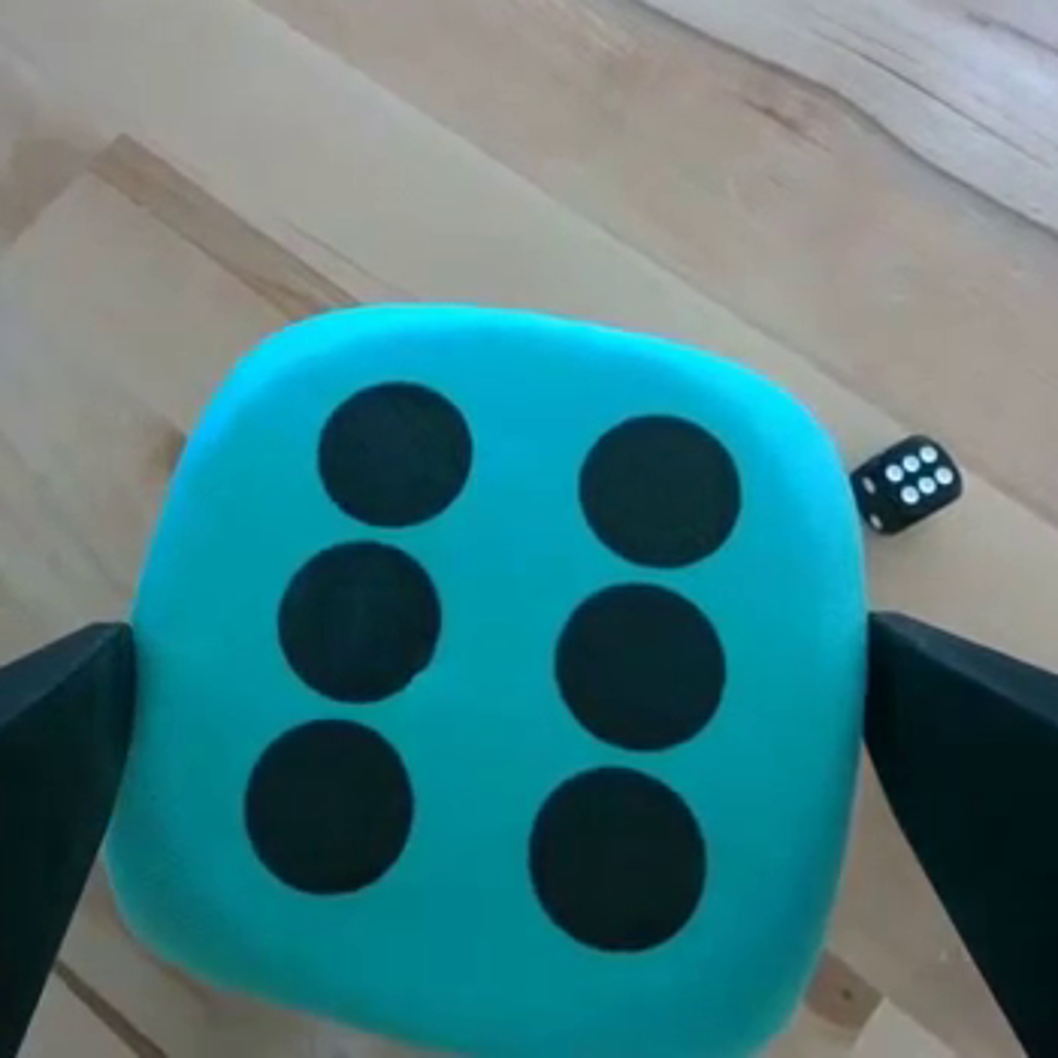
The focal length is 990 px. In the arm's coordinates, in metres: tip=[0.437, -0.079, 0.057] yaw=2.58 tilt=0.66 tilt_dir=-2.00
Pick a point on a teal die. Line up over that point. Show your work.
Teal die: at (491, 681)
Spot straight below the gripper: (519, 677)
Error right in the picture ≈ -0.003 m
Error up in the picture ≈ -0.001 m
Picture right, in the arm's axes = (cos(yaw), sin(yaw)) = (cos(2.58), sin(2.58)) = (-0.846, 0.533)
Picture up, in the arm's axes = (-sin(yaw), cos(yaw)) = (-0.533, -0.846)
Move = error right * picture right + error up * picture up = -0.003 * (-0.846, 0.533) + (-0.001) * (-0.533, -0.846) = (0.003, -0.001) m
Goal = tip + move = (0.437, -0.079) + (0.003, -0.001) = (0.440, -0.080) m
Distance to move = sqrt(0.003^2 + (-0.001)^2) = 0.003 m
Already lined up (within 0.02 m)? 0.003 < 0.02, so yes
